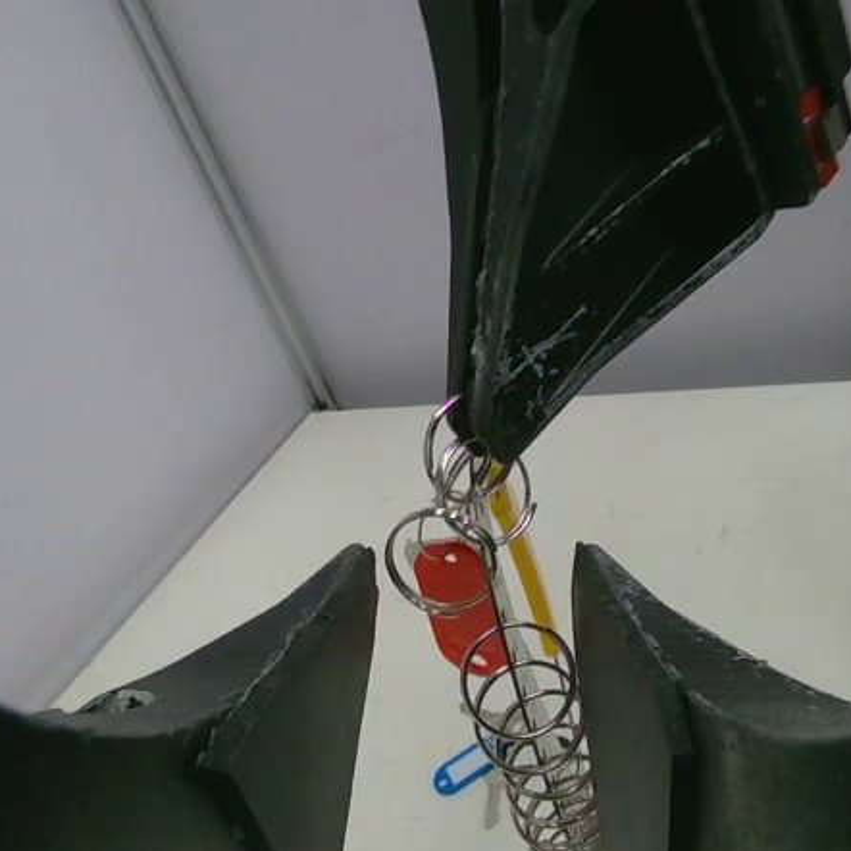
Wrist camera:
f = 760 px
Making a collage where they overlap and the real depth order is kept, which of the red-tagged key seen at x=451, y=576 or the blue-tagged key seen at x=468, y=765 goes in front?
=> the red-tagged key
If this photo were flipped upside down, would the red-tagged key seen at x=451, y=576 appear above the blue-tagged key seen at x=468, y=765?
=> no
